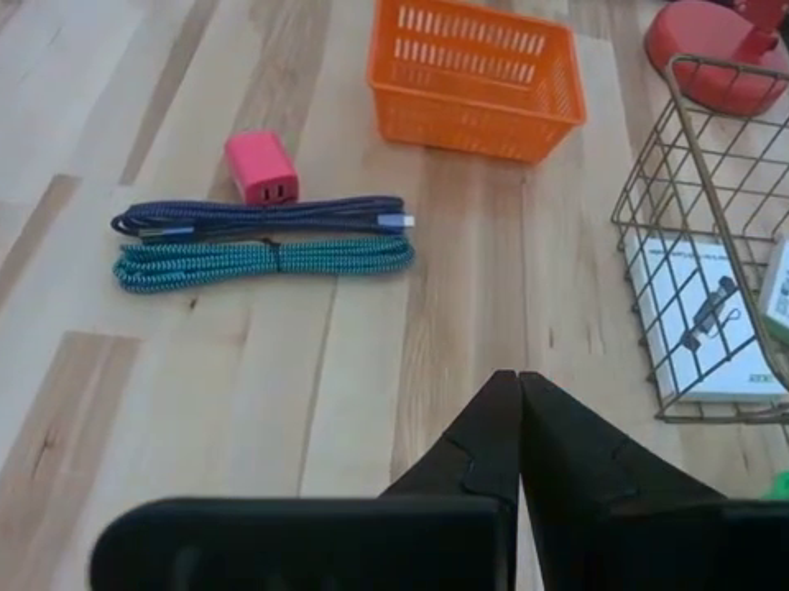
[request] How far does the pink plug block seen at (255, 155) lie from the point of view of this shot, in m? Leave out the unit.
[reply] 0.324
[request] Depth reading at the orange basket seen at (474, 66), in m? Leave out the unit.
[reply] 0.446
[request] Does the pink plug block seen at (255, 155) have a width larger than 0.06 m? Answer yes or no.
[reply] no
